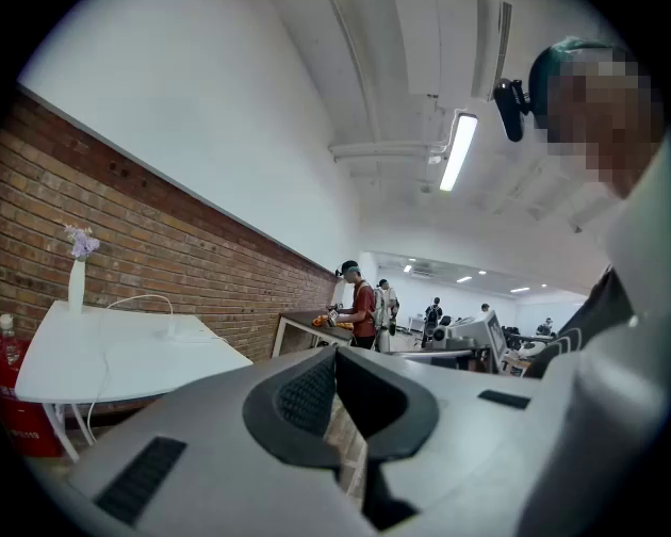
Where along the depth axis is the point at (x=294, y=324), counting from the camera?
173.1 cm

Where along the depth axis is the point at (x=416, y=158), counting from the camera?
160.5 cm

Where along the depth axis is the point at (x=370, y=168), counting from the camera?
234.7 cm

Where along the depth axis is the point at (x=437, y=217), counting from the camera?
301.5 cm

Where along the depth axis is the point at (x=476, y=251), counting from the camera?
271.6 cm

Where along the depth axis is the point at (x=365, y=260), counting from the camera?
391.9 cm

